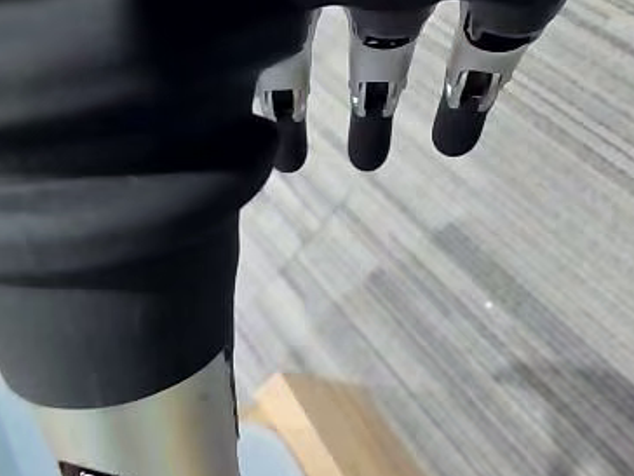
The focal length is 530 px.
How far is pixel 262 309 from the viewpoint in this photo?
0.724 meters

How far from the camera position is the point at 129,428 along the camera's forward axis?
5.9cm

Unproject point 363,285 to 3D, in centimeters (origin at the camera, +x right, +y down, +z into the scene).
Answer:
(5.8, 6.0, 66.6)

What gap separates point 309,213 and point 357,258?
0.335 ft

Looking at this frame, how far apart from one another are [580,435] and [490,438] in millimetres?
85

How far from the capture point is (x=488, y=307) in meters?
0.591

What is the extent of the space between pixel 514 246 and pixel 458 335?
116mm

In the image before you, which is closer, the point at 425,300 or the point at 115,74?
the point at 115,74

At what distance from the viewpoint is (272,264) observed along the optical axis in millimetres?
737

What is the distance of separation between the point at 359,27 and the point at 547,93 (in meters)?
0.572

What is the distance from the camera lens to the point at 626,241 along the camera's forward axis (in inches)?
21.73

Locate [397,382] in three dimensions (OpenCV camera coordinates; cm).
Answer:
(9.5, 17.0, 61.1)

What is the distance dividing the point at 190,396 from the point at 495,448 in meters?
0.562

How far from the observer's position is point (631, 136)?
22.89 inches

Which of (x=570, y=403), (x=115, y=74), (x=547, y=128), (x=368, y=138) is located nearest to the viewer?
(x=115, y=74)

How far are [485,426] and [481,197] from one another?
25.9 cm

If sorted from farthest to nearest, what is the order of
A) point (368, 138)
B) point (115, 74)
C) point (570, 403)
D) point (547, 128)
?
point (547, 128), point (570, 403), point (368, 138), point (115, 74)

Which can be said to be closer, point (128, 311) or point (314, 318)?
point (128, 311)

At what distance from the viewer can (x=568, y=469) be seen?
0.512 m

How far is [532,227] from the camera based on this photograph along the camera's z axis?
59.6 cm

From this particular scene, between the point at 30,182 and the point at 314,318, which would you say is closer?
the point at 30,182

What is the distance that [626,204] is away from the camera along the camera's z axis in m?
0.562

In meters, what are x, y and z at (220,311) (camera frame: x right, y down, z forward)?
(-0.012, 0.009, 0.064)
